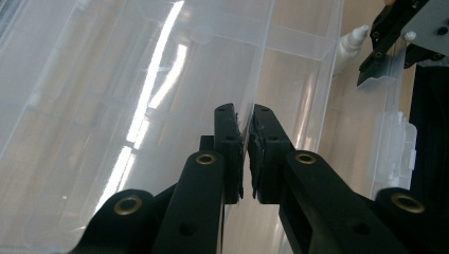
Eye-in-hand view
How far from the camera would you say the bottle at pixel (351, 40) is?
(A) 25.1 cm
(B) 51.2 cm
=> A
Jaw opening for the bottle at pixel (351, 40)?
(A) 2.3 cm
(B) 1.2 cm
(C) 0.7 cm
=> A
